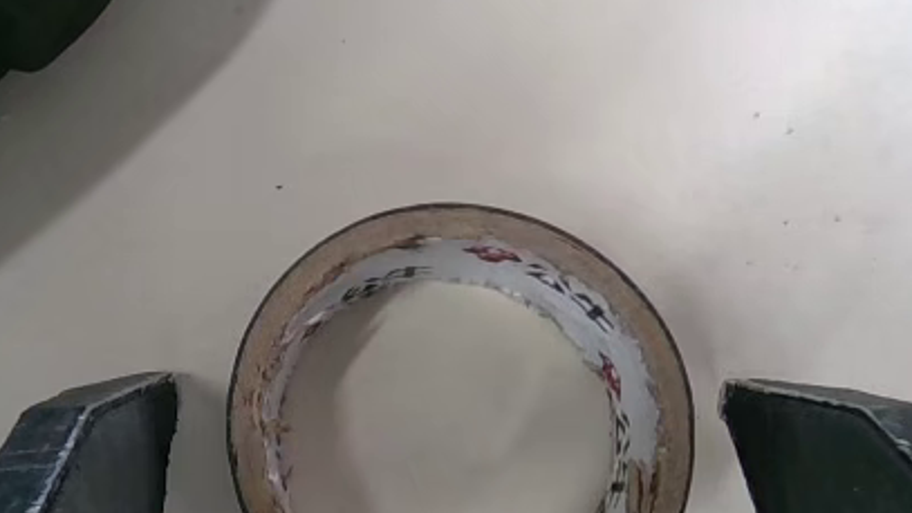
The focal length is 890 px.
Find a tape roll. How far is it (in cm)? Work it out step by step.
Position in the image: (512, 254)
Endpoints: (229, 431), (691, 431)
Apparent size = 691 − 229 = 462 px
True size ≈ 5.3 cm
Distance = focal length × true size / apparent size = 890 × 5.3 / 462 = 10.2 cm
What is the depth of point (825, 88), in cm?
11.3
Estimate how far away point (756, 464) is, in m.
0.095
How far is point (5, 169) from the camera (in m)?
0.117
